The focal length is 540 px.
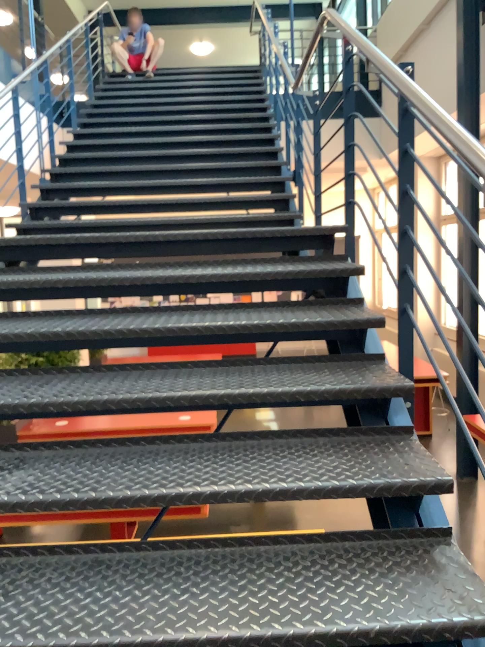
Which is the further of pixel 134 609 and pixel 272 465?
pixel 272 465

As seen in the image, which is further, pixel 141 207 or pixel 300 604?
pixel 141 207

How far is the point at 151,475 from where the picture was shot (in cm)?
145

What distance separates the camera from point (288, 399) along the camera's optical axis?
5.54ft

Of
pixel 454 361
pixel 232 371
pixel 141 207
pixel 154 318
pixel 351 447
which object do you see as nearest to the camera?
pixel 454 361

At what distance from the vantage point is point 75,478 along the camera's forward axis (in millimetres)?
1452

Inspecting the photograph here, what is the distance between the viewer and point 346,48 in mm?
2605

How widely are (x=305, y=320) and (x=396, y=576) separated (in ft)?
3.33

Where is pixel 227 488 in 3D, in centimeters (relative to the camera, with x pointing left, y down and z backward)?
(4, 44, -139)

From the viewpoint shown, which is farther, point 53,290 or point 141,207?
point 141,207

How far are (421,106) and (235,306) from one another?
3.72 feet

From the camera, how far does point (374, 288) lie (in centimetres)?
233

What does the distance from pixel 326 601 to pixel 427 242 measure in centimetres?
106

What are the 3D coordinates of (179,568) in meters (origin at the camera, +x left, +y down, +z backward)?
(0.15, 0.60, -1.29)

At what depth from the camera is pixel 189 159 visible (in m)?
4.91

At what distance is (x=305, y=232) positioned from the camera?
2.68m

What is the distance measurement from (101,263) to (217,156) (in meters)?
2.79

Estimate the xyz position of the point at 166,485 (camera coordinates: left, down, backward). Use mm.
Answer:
(192, 433, -1392)

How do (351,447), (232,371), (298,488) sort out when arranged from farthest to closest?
(232,371)
(351,447)
(298,488)

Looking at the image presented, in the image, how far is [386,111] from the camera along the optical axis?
2.08 meters

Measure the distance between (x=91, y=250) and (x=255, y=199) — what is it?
2.04 m

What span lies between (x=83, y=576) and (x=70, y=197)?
3.62 metres

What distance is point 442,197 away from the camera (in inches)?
60.7
